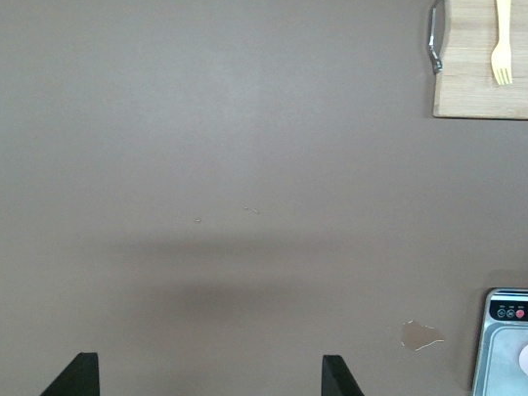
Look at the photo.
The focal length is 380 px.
the stain at column 421, row 335 distance from the board at column 472, row 69 - 40.4 centimeters
the stain at column 421, row 335 physical width - 5.6 centimeters
line length the fork at column 502, row 36 to the scale at column 506, row 359 - 47.0 centimeters
camera-to-board at column 472, row 69 distance - 52.6 centimeters
